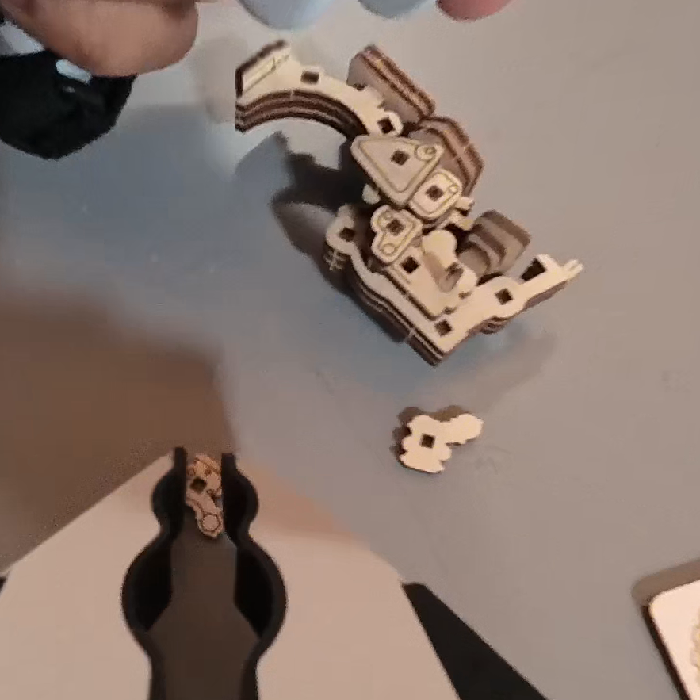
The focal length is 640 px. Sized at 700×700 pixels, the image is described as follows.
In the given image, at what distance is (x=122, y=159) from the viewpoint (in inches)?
7.30

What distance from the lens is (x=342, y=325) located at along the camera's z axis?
17.3 cm

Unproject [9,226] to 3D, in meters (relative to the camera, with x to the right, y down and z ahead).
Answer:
(-0.094, -0.034, 0.174)

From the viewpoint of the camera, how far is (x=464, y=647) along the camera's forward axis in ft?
0.27

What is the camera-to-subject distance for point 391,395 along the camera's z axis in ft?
0.55

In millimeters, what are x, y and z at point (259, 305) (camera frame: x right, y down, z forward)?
(-25, -10, 172)

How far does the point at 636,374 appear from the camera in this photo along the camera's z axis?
0.576 ft

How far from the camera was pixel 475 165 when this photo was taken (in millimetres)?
170

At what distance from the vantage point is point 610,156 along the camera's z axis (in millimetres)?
199

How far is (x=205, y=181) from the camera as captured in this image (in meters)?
0.18

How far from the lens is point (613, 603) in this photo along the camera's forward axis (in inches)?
5.98
